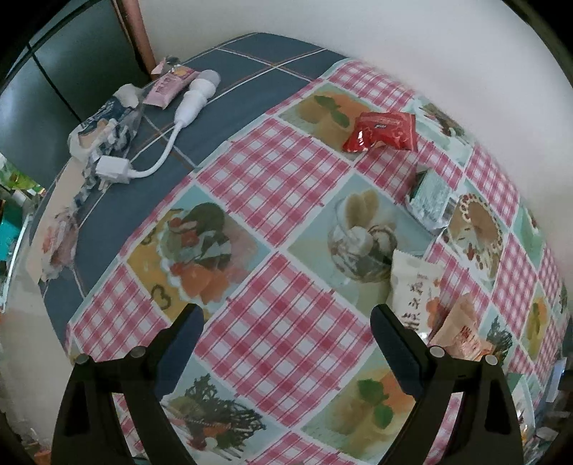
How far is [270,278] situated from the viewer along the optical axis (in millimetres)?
188

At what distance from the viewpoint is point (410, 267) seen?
0.18 meters

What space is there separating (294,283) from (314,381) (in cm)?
9.0

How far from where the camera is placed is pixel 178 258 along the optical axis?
192 millimetres

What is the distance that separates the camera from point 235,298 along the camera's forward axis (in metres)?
0.18

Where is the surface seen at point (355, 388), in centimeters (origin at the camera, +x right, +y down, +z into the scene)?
(6.3, 12.8, 16.0)

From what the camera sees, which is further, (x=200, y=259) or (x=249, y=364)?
(x=200, y=259)

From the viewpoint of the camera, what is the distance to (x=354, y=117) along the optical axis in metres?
0.24

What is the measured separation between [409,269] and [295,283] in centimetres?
10.4

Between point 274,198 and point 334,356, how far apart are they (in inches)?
6.15

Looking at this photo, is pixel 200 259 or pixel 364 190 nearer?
pixel 200 259

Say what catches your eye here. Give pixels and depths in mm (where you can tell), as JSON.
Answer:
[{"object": "blue-white bag", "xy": [104, 129]}, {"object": "red packet", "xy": [381, 131], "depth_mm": 187}, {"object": "teal packet", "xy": [428, 195], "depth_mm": 186}, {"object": "white packet", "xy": [415, 290], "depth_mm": 168}, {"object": "orange packet", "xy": [462, 329], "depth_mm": 140}, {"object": "pink packet", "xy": [170, 86], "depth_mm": 234}]

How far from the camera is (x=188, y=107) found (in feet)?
0.73

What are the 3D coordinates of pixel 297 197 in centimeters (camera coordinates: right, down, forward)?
(1.1, -4.7, 21.0)

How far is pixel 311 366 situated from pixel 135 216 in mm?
236

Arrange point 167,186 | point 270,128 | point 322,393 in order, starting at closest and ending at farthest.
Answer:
point 322,393, point 167,186, point 270,128

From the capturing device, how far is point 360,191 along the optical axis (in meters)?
0.21

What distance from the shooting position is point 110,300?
0.579ft
